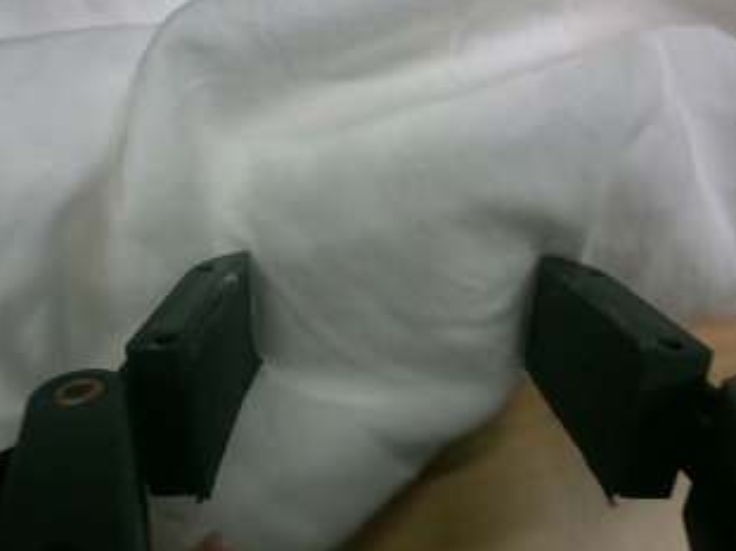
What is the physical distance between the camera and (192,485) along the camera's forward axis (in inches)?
2.86

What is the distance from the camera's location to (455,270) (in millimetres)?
100

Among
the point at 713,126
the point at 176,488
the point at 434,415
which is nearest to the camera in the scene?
the point at 176,488

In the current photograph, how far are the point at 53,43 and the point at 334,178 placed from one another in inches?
3.49

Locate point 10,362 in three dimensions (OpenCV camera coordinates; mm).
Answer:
(-70, 17, 97)

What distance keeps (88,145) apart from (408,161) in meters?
0.076

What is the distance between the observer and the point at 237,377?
3.52 inches

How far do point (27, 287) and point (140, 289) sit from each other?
0.024 m

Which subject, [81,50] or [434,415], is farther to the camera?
[81,50]

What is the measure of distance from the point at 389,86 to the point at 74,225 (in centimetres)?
7.6

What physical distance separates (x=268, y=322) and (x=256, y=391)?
0.013m

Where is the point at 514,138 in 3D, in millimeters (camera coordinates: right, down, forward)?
(29, -27, 102)

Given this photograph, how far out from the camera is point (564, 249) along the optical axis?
0.103 metres

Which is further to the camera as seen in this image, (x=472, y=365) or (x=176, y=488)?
(x=472, y=365)

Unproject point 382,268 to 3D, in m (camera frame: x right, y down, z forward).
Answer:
(0.003, -0.001, 0.100)

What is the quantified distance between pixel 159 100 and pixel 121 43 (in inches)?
1.15

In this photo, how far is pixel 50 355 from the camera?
3.92 inches

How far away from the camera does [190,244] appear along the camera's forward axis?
0.348 ft

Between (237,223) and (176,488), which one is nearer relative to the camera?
(176,488)

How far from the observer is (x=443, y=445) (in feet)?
0.318

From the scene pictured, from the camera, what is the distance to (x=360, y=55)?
0.379ft

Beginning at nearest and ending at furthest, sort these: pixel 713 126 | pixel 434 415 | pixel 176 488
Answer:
pixel 176 488
pixel 434 415
pixel 713 126

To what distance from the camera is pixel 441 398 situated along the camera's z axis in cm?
9.7
